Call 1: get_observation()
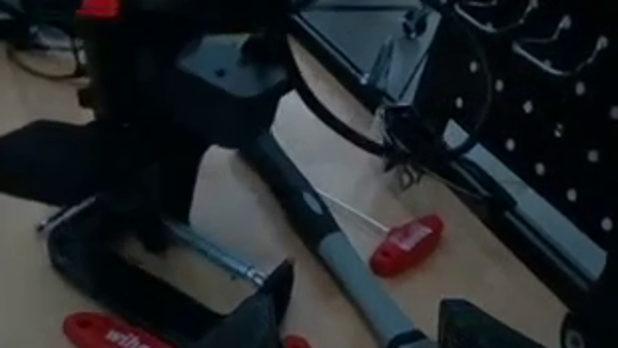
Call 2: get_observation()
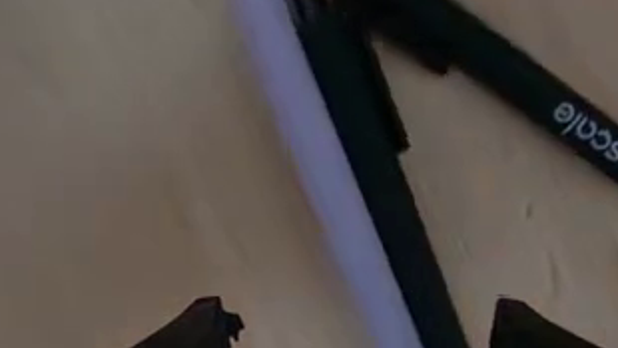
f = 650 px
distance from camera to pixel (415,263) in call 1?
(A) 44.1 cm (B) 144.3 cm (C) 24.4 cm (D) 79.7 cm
A
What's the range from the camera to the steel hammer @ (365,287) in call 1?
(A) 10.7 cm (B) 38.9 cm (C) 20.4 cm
B
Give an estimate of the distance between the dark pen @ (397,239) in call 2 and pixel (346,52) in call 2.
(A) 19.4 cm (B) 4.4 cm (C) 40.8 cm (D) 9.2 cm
B
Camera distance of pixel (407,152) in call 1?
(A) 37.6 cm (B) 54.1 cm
B
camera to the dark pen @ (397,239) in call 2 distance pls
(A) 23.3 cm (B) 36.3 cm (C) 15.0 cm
C
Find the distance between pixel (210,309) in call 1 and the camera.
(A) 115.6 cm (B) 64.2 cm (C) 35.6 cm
C
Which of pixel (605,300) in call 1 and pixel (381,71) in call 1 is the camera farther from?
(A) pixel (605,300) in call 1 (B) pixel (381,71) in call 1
B
